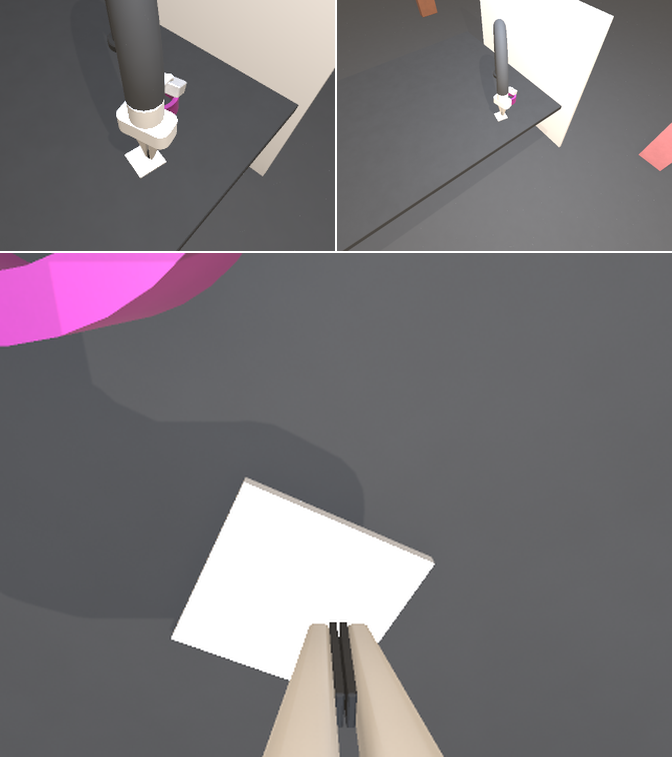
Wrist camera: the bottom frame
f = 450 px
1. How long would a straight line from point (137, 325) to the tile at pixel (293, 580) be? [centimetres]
Approx. 8.4 centimetres.
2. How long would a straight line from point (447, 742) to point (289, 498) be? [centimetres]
Approx. 12.3 centimetres.
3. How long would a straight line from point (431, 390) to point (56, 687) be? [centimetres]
Approx. 16.4 centimetres.
